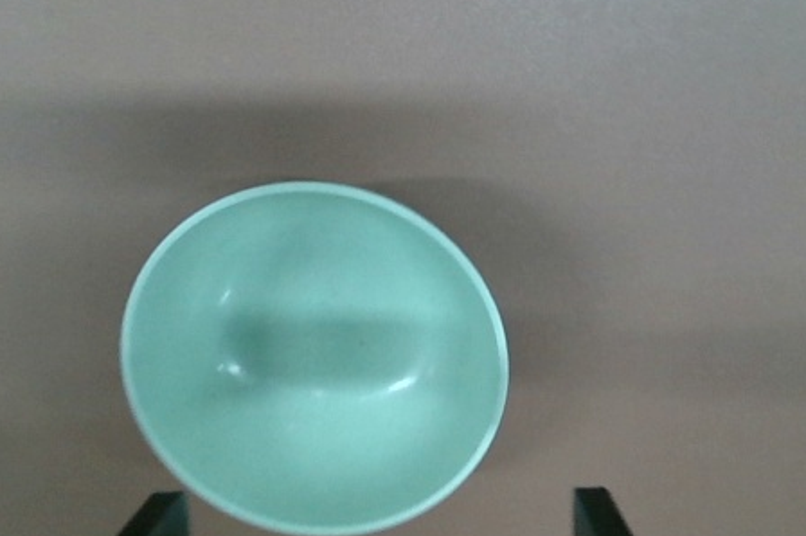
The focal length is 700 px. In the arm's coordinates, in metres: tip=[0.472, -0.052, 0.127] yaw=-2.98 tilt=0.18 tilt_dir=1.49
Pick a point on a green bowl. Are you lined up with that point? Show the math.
Green bowl: pixel (313, 355)
Where the gripper would land: (412, 310)
Gap right in the image ≈ -0.042 m
Gap up in the image ≈ -0.023 m
Image right, in the arm's axes = (cos(yaw), sin(yaw)) = (cos(-2.98), sin(-2.98)) = (-0.987, -0.161)
Image up, in the arm's axes = (-sin(yaw), cos(yaw)) = (0.161, -0.987)
Move = gap right × image right + gap up × image up = -0.042 × (-0.987, -0.161) + (-0.023) × (0.161, -0.987) = (0.038, 0.029) m
Target = tip + move = (0.472, -0.052) + (0.038, 0.029) = (0.510, -0.023) m
Length of the move = √(0.038² + 0.029²) = 0.048 m
Lined up (within 0.02 m)? 0.048 ≥ 0.02, so no
